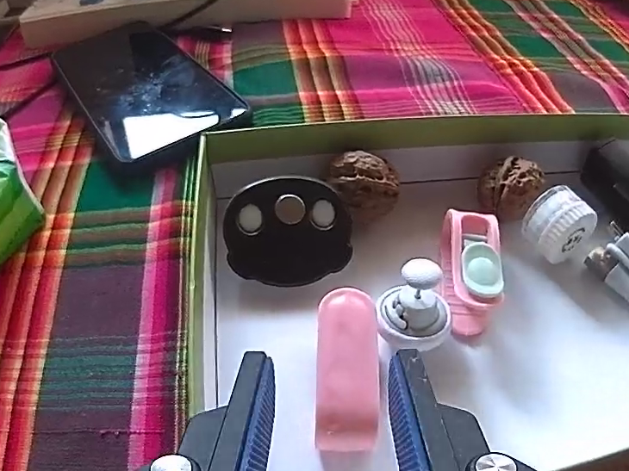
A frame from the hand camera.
[request] If depth is the z coordinate along the optical axis, pointing away from the lens, is the depth of the pink clip at (470,267) higher than that of the phone at (150,95)?
[reply] No
[request] If the robot must leave behind whichever item appears nearer the bottom of the photo, which of the pink clip at (470,267) or the phone at (150,95) does it take?
[reply] The phone
[request] If you listed the objects in the order a Hebrew reader scans a line, which comes first, the phone at (150,95) or the black disc at (288,232)?
[reply] The black disc
[request] In a Ken Burns effect going from the pink clip at (470,267) to the phone at (150,95), does the view drift left or right?
[reply] Left
[request] Suppose a haze effect is added that grows stronger toward the bottom of the picture; which of the phone at (150,95) or the black disc at (288,232) looks hazier?
[reply] The black disc
